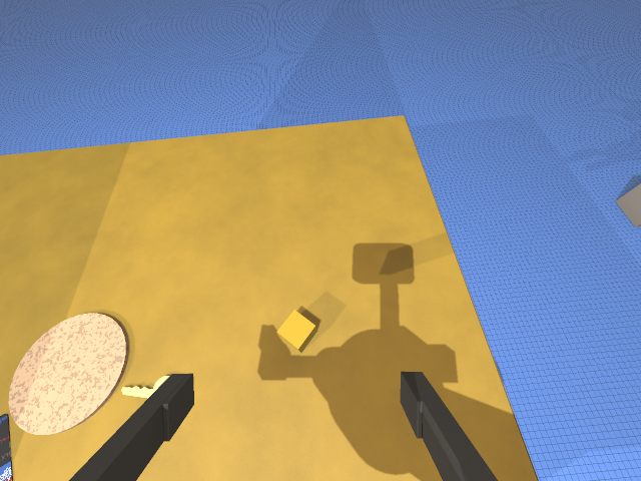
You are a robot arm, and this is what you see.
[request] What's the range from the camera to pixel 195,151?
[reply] 36.3 cm
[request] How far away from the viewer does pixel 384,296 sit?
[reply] 25.6 cm
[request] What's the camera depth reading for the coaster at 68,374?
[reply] 23.2 cm
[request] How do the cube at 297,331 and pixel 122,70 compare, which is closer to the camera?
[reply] The cube at 297,331
